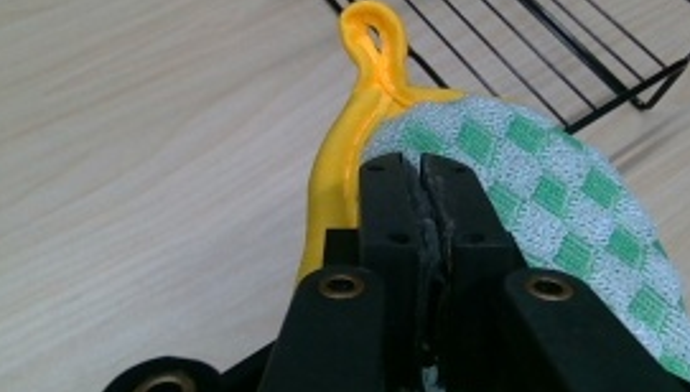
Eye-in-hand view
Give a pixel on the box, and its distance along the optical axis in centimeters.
I don't see any box in this image.

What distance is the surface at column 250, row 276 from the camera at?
25.4 centimeters

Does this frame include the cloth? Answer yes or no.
yes

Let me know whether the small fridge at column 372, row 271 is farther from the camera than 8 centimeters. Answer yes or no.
This photo doesn't show any small fridge.

